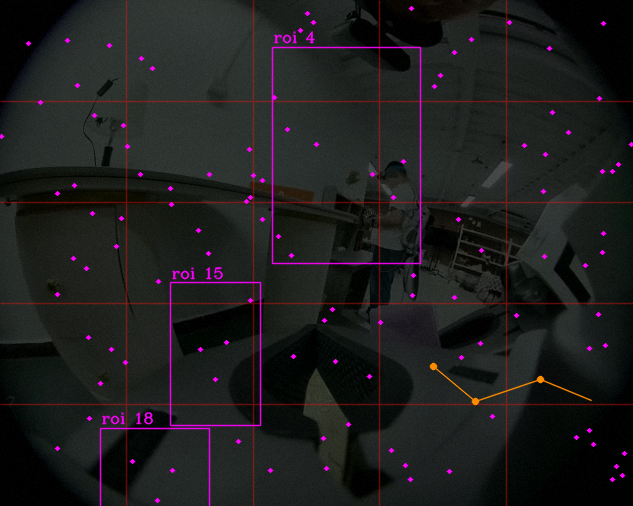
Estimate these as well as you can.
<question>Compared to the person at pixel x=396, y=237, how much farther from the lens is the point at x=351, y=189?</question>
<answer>47.8 cm</answer>
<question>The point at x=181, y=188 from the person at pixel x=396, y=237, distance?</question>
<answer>135.6 cm</answer>
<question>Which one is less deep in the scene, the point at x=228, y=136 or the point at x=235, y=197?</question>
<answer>The point at x=235, y=197</answer>
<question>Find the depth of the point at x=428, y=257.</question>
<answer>452.6 cm</answer>
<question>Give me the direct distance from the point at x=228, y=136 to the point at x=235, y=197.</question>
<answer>65.2 cm</answer>
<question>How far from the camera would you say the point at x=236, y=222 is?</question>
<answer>77.2 cm</answer>
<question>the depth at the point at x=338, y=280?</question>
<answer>128.2 cm</answer>
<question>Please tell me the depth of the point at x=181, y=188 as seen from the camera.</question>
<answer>18.7 cm</answer>
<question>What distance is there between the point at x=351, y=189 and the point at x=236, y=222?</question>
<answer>137.6 cm</answer>
